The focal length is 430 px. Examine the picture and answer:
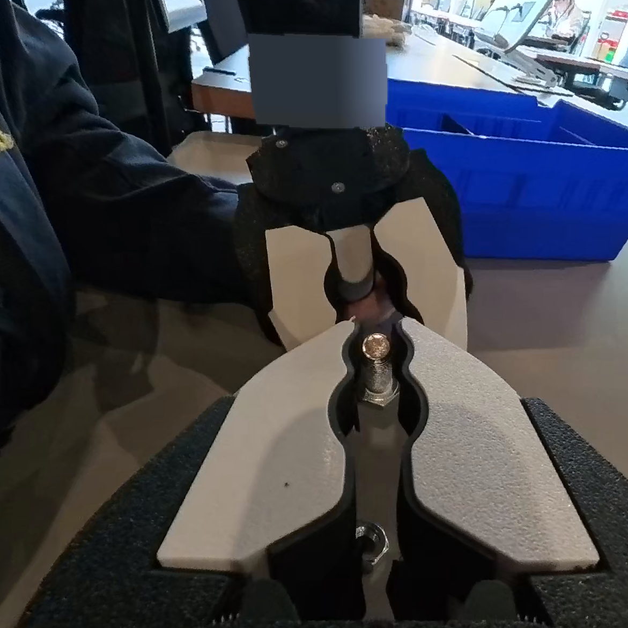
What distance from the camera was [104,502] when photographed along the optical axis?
18.5 centimetres

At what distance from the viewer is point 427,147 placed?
0.31 meters

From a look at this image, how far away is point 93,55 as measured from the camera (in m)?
1.01

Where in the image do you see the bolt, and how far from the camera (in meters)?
[376,370], 0.125 meters

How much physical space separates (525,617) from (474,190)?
1.088 ft

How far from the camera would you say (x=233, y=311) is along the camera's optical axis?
300 mm

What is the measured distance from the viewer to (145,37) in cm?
60.7

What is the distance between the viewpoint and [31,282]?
18.3 centimetres

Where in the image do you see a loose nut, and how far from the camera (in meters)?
[377,546], 0.163 meters

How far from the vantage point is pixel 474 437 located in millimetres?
76

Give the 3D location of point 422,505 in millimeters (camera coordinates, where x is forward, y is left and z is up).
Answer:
(64, -18, -31)

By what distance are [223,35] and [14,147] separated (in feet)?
2.62

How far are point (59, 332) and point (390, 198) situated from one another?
15.2 cm

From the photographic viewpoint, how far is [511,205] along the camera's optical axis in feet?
1.14

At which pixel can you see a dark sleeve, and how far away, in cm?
(130, 203), 30.0 cm

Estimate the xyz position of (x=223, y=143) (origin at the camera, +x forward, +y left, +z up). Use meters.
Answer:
(0.609, 0.103, 0.212)

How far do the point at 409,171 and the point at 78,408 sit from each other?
7.66 inches
